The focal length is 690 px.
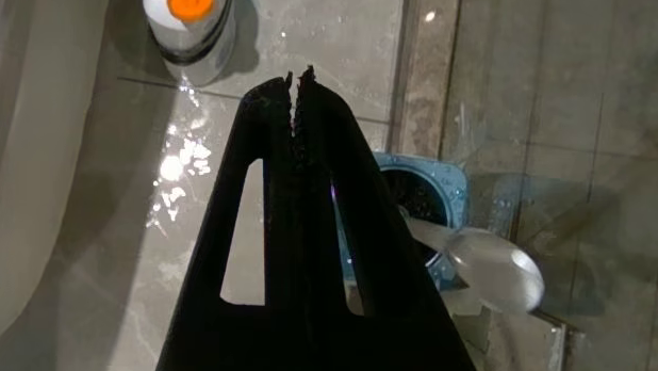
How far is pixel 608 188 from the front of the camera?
0.748 meters

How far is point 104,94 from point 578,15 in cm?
50.0

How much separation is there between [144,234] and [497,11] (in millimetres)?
428

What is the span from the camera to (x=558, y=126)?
738 millimetres

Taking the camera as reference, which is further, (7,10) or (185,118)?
(185,118)

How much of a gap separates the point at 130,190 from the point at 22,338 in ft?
0.637

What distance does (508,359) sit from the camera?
49.5 cm

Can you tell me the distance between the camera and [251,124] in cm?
11.7

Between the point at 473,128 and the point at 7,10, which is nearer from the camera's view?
the point at 7,10

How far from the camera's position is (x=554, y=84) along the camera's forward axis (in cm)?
73.6

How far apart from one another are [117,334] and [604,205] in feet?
1.703

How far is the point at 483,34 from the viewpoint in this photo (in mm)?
700

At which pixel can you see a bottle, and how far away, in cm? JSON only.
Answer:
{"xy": [191, 6], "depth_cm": 43.3}

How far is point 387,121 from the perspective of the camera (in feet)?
2.410

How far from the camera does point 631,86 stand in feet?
2.454

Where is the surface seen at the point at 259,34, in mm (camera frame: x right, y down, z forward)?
(-77, -162, 723)

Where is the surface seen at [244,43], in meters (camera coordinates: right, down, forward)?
(-0.093, -0.153, 0.721)
